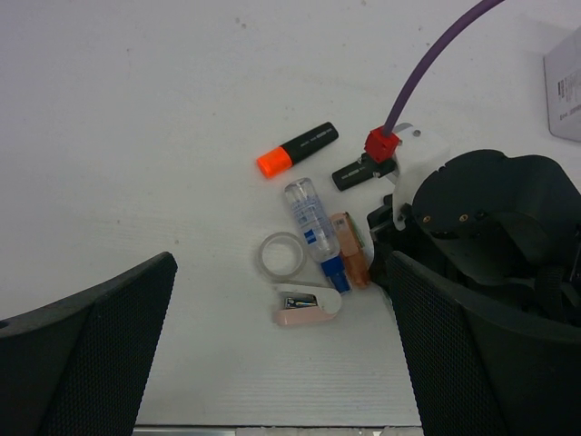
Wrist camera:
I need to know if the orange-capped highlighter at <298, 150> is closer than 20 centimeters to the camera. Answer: No
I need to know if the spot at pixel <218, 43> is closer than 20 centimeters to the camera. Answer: No
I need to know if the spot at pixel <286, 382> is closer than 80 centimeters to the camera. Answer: Yes
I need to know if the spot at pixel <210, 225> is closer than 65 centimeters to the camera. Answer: Yes
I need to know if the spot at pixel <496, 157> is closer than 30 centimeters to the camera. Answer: Yes
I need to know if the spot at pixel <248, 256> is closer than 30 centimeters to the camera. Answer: No
